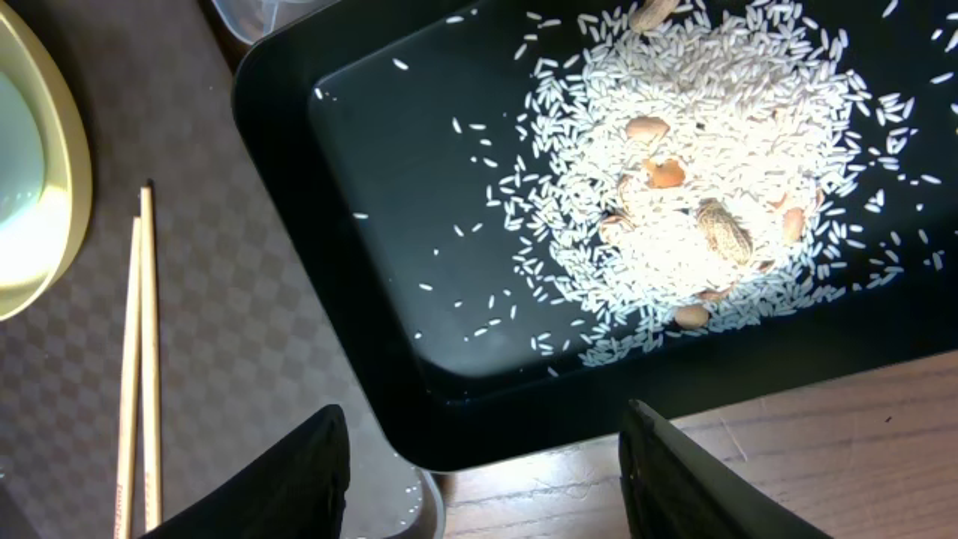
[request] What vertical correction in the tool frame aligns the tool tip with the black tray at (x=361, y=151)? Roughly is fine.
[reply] 3 centimetres up
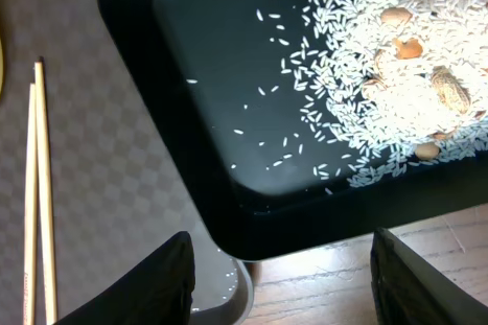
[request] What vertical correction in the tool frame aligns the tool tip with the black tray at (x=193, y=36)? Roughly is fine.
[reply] 4 centimetres up
